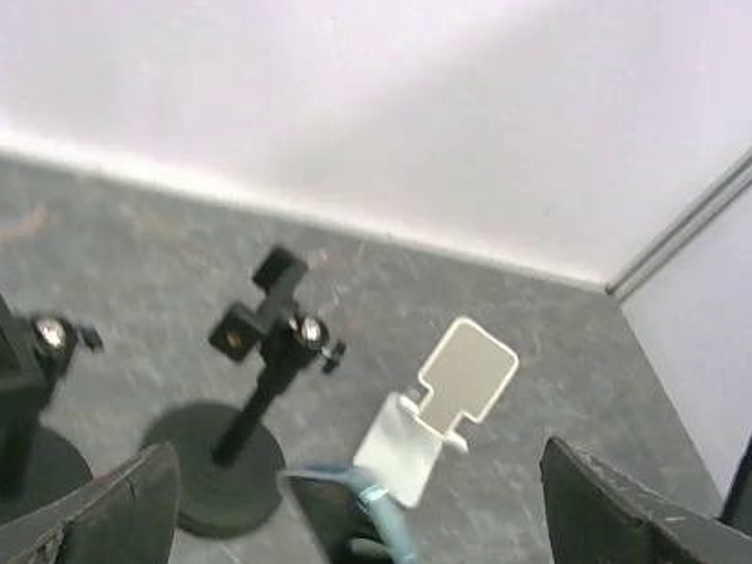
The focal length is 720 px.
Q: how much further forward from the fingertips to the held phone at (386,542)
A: Roughly 6.6 centimeters
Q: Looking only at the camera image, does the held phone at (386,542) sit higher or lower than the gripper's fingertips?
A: Lower
